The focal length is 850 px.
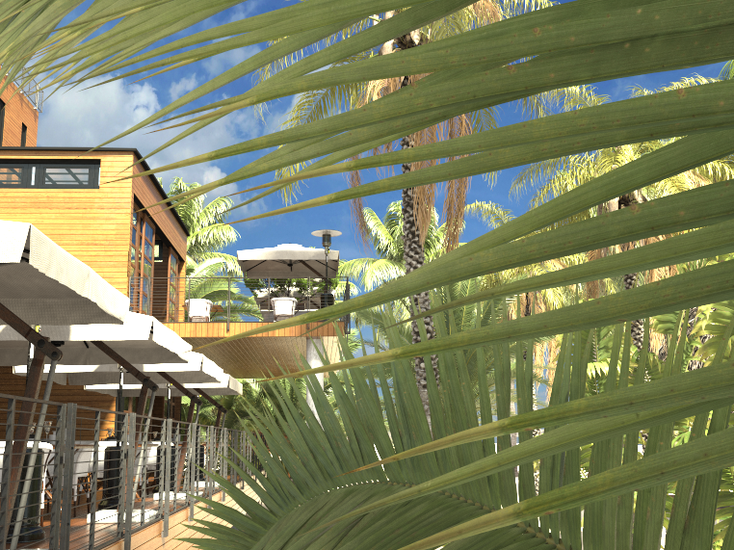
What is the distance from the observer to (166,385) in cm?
1373

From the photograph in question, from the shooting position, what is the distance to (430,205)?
48.4ft

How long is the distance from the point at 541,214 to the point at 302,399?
1.22m

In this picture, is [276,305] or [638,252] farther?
[276,305]

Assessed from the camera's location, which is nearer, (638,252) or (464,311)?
(638,252)

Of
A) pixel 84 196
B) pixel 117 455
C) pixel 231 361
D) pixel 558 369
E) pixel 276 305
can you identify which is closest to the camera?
pixel 558 369

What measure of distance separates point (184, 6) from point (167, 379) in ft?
40.0

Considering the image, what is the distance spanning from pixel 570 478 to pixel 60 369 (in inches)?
430

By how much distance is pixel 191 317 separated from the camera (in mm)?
20335

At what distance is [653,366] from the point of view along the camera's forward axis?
9.48 meters

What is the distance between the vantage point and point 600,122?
240 mm

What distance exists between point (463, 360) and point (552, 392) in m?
0.14

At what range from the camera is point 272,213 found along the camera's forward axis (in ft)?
0.83

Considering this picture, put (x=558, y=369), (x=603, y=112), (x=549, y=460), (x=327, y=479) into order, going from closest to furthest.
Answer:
(x=603, y=112)
(x=549, y=460)
(x=558, y=369)
(x=327, y=479)

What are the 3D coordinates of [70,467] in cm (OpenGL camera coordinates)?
(-181, -118, -528)

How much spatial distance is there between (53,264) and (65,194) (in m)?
14.6

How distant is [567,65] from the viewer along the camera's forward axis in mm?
289

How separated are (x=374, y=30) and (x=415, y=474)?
829mm

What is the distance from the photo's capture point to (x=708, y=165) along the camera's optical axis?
1623 cm

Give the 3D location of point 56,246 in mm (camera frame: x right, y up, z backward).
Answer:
(-1776, 166, -4921)

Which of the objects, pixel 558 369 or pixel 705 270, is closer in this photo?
pixel 705 270

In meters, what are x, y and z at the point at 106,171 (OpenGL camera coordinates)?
(-5.67, 2.25, -18.70)

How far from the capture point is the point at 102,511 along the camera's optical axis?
8.56 meters
